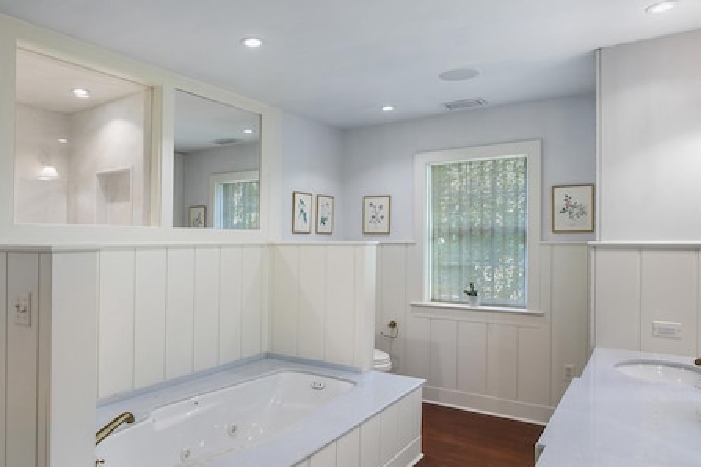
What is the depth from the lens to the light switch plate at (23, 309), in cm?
179.7
